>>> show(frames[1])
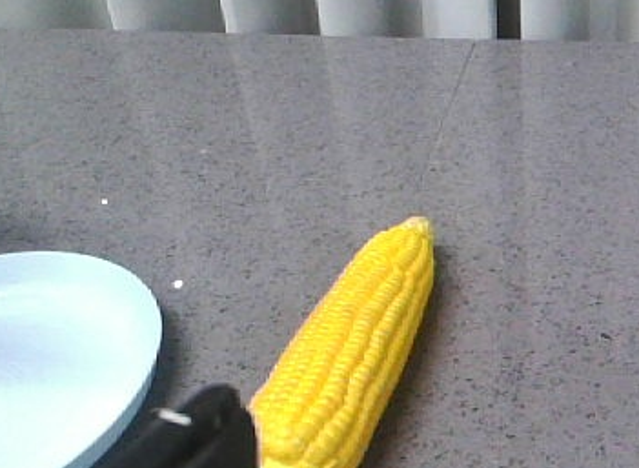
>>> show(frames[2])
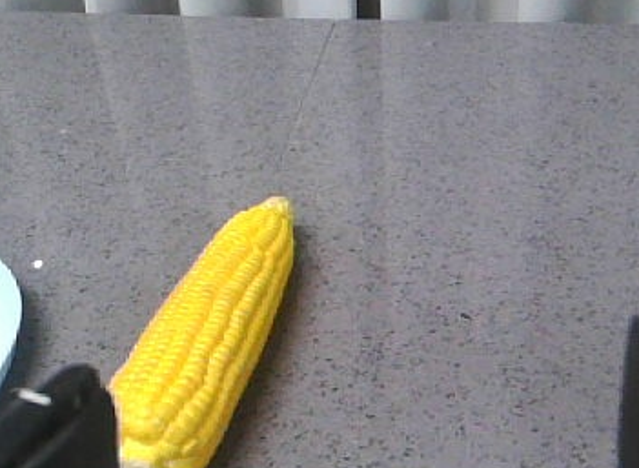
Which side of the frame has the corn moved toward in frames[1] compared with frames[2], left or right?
right
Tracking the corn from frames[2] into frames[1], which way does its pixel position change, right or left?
right
